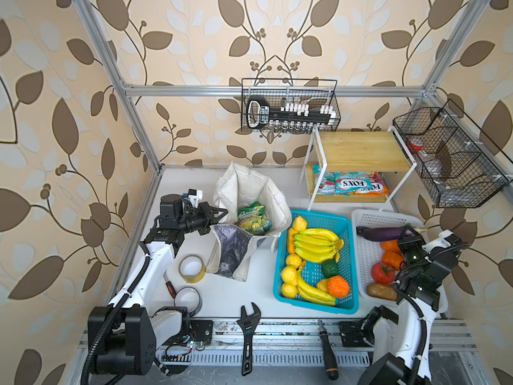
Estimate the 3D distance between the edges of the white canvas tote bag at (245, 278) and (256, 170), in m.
0.402
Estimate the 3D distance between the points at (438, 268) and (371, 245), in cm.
39.5
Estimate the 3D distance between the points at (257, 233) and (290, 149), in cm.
51.3
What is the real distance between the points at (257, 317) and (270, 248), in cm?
23.5
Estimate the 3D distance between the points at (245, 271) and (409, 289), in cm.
52.0
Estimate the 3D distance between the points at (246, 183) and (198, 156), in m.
0.437
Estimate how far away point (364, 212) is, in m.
0.937
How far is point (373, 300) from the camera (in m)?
0.731
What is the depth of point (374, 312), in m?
0.684
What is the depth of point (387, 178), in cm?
123.6
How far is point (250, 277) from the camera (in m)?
0.877
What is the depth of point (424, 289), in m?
0.581
